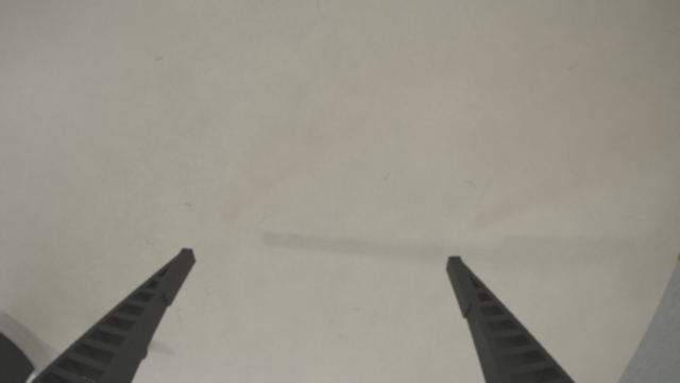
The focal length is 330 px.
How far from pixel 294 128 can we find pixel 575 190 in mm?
134

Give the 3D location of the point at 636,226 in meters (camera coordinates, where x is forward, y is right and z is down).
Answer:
(0.141, 0.176, 0.020)

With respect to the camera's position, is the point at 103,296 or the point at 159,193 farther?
the point at 103,296

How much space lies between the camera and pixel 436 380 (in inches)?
7.75

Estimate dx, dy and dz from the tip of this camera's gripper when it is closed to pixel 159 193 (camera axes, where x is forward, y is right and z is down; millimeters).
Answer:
(9, -76, -28)

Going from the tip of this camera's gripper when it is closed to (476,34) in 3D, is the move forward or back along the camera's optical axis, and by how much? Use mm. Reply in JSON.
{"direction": "back", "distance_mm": 24}

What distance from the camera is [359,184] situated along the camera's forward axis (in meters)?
0.14

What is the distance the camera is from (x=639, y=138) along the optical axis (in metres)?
0.12

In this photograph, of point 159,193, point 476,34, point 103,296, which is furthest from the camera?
point 103,296

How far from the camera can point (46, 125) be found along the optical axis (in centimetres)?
12.7

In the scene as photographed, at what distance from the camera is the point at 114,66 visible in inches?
4.55

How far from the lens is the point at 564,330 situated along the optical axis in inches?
6.97

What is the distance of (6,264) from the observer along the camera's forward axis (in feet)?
0.58

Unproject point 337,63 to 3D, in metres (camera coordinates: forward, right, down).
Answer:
(0.116, -0.001, -0.047)

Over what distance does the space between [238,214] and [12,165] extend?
0.17 meters

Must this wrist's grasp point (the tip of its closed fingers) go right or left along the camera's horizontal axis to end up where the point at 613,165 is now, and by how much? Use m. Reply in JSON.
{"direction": "right", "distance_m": 0.146}

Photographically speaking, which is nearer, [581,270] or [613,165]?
[613,165]

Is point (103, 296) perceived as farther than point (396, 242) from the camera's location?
Yes

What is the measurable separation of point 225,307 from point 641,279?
0.899ft

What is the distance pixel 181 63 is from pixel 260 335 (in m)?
0.15

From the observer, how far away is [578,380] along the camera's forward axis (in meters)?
0.21

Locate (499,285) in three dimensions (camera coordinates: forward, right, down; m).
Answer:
(0.158, 0.085, 0.050)

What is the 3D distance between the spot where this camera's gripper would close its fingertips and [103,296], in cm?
16.2

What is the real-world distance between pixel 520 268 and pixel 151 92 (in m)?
0.20

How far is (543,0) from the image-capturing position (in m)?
0.10

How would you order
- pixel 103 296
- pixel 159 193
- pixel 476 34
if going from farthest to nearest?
1. pixel 103 296
2. pixel 159 193
3. pixel 476 34

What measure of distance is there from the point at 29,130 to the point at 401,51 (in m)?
0.20
